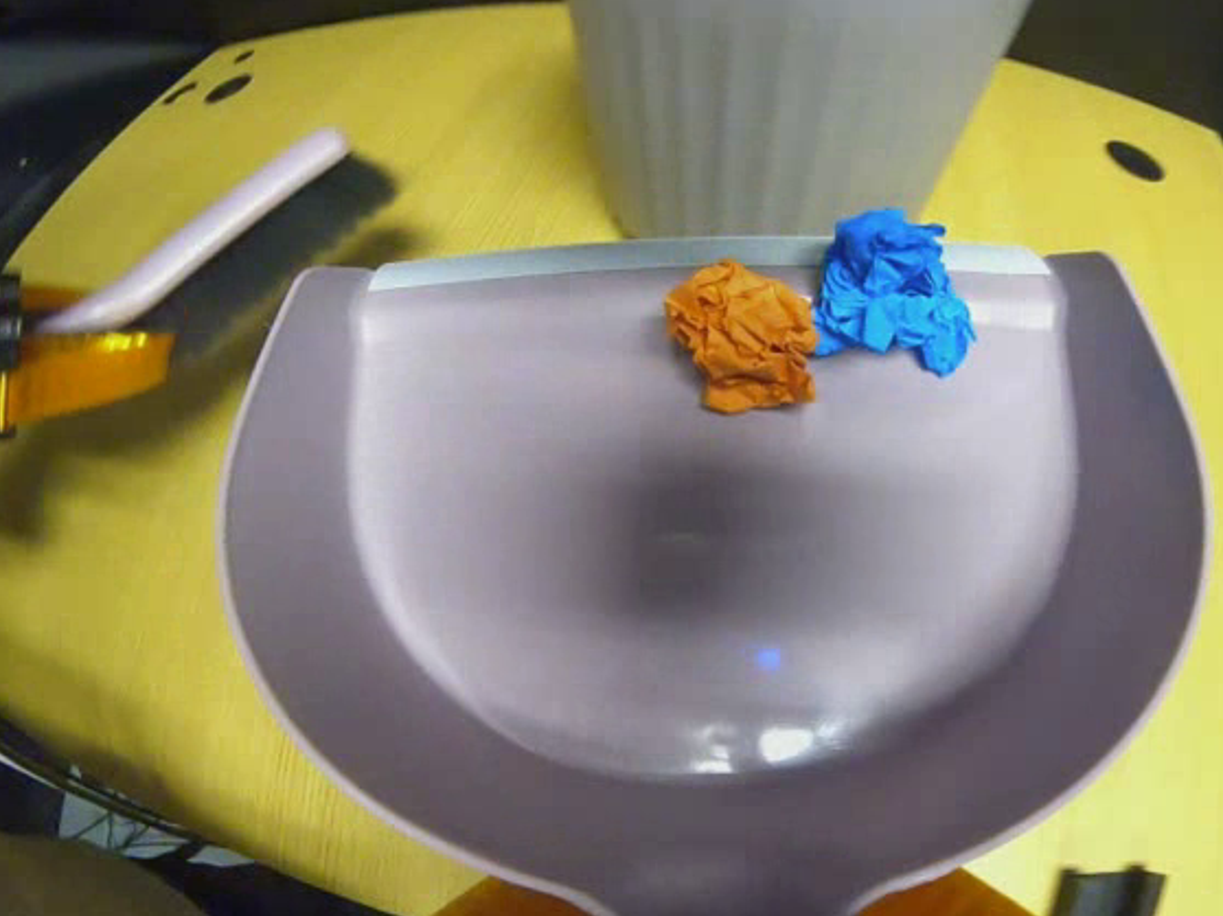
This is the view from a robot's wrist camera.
Someone behind the camera has a finger on the blue scrap seen at column 890, row 307. Should I tell them to slide it left or right to reach the dustpan?
A: right
B: left
Answer: B
Suppose you trimmed away the left half of the picture. Would most of the blue scrap seen at column 890, row 307 remain?
A: yes
B: no
Answer: A
Treated as a south-up map, would the dustpan lie to the south of the blue scrap seen at column 890, row 307?
A: no
B: yes
Answer: A
